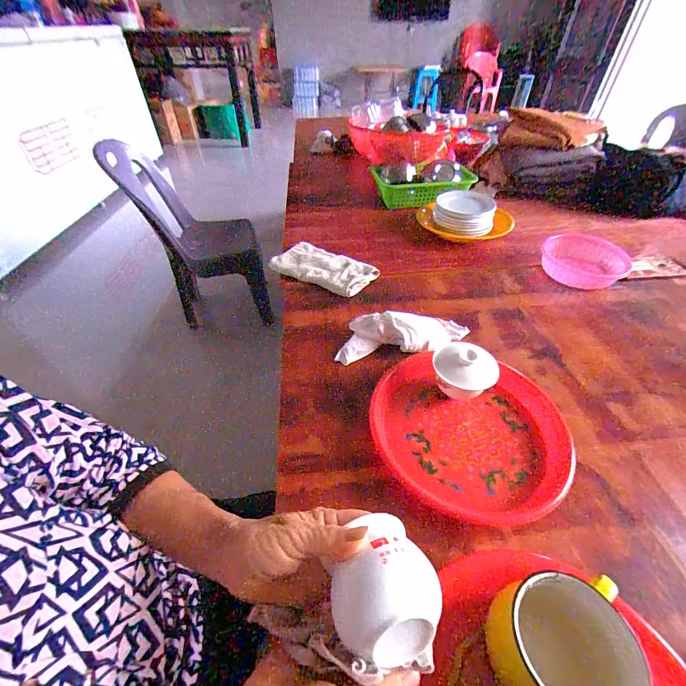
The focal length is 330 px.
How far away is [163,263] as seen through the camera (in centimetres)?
200.3

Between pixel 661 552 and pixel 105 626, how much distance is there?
1.726ft

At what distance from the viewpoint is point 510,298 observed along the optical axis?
69.3 centimetres

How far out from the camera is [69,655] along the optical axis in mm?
198

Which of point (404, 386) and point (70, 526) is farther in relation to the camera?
point (404, 386)

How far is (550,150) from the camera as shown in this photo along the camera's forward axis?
1016 mm

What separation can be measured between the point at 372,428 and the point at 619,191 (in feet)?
3.640

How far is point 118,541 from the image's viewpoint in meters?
0.261

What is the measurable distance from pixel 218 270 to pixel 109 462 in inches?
35.41

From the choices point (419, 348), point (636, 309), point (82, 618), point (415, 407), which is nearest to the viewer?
point (82, 618)

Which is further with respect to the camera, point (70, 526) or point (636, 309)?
point (636, 309)

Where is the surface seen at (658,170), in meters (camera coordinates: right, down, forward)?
(0.930, -0.507, 0.968)

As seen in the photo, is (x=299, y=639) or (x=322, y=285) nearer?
(x=299, y=639)

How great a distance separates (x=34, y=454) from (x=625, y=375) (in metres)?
0.742

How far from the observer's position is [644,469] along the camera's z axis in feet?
1.386

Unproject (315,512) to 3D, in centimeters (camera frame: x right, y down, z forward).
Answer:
(-2.2, 13.6, 26.4)

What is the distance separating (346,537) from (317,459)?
0.221m

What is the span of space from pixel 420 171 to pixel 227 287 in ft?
2.451

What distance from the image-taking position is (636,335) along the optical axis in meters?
0.593

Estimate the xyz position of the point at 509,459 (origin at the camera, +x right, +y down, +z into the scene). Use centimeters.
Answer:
(21.7, 15.1, 42.8)

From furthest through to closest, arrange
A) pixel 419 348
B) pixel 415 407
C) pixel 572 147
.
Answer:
pixel 572 147, pixel 419 348, pixel 415 407

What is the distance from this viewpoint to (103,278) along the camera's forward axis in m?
1.867

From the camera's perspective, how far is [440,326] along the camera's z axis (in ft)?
1.915
